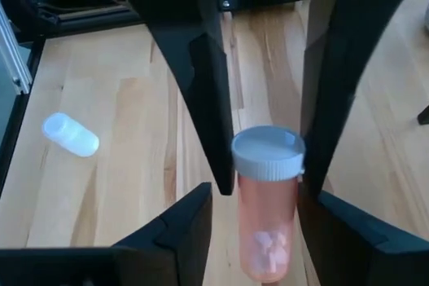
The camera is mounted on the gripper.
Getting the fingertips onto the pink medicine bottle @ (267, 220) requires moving 0.1cm to the right, 0.1cm down and 1.8cm back.
